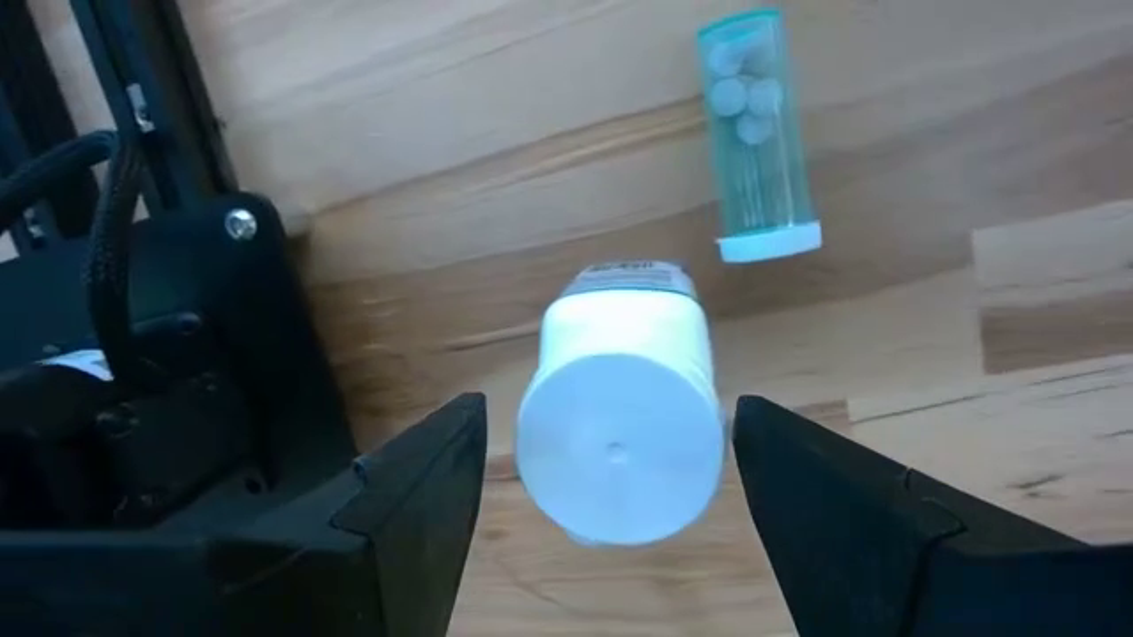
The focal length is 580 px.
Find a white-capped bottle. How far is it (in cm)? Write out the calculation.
Pixel: (620, 425)
Edge pixels: (521, 403), (719, 403)
Span in pixels = 719 − 521 = 198 px
Physical span ≈ 3.2 cm
Depth = focal length × physical span / span in pixels = 580 × 3.2 / 198 = 9.4 cm
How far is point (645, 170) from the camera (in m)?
0.174
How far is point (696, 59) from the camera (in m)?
0.164
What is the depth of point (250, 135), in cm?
19.2
